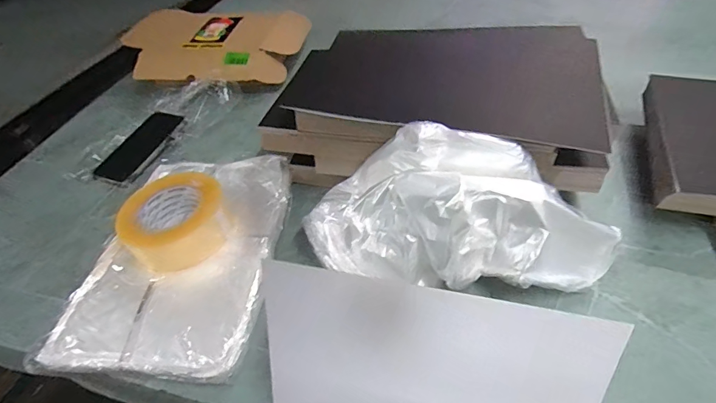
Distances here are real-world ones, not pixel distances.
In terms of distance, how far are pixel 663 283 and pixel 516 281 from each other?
183 millimetres

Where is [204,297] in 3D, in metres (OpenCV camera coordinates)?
(-0.183, 0.114, 0.475)

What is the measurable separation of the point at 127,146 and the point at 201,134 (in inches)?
5.29

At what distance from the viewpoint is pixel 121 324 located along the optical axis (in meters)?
0.467

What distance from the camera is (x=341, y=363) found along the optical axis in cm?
34.7

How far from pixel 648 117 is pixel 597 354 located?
0.474m

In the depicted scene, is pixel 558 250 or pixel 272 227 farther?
pixel 272 227

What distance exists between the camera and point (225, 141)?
2.348 feet

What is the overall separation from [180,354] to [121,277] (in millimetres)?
149

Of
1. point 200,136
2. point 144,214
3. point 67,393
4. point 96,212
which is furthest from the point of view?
point 67,393

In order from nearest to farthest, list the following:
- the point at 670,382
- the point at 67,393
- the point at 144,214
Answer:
the point at 670,382
the point at 144,214
the point at 67,393

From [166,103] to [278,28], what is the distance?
297mm

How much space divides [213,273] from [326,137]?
9.14 inches

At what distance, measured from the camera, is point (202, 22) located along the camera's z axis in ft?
3.183

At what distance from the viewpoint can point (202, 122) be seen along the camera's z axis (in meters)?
0.751

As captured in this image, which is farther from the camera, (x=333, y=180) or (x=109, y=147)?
(x=109, y=147)

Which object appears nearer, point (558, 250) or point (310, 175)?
point (558, 250)

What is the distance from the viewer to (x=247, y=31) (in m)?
0.878

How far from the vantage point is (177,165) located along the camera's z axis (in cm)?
66.6

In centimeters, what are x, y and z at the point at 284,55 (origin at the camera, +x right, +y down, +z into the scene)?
(-15.4, -30.7, 83.6)

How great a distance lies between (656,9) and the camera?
89.0 cm

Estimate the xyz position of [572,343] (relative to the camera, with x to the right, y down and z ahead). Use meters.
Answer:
(0.147, 0.097, 0.273)

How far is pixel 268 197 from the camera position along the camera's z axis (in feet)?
1.894
